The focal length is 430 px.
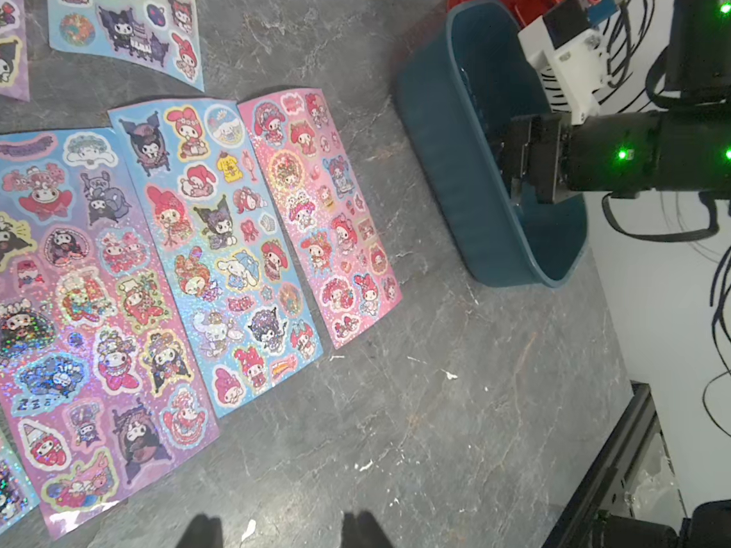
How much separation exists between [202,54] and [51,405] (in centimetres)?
21.5

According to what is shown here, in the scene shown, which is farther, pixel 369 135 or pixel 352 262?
pixel 369 135

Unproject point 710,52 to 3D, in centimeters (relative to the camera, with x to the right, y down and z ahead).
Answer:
(20.8, -12.9, 32.1)

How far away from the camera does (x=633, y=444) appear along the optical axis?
655mm

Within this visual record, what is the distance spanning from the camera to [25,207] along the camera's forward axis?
0.567 ft

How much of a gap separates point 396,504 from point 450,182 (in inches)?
10.00

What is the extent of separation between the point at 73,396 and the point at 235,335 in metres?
0.090

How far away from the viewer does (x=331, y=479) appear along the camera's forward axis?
278 millimetres

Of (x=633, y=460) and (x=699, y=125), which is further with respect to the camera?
(x=633, y=460)

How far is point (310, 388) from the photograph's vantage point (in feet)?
0.917

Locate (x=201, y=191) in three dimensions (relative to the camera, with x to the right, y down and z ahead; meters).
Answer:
(-0.097, -0.046, 0.241)

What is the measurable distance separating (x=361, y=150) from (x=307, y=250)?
111 millimetres

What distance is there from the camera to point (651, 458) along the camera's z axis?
2.274ft

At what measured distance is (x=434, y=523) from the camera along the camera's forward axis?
343 millimetres

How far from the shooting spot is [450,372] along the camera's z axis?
1.300ft

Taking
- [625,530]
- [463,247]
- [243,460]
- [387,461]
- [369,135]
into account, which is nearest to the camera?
[243,460]

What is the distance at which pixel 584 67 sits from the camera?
39.9 cm

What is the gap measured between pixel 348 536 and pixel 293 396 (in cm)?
18.4

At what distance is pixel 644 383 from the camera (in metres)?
0.759

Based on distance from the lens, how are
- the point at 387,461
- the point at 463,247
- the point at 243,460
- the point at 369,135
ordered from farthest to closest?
the point at 463,247
the point at 369,135
the point at 387,461
the point at 243,460

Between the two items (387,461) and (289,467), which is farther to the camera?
(387,461)

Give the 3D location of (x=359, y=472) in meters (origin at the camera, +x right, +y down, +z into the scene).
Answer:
(-0.006, 0.128, 0.297)

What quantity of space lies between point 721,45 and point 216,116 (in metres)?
0.315
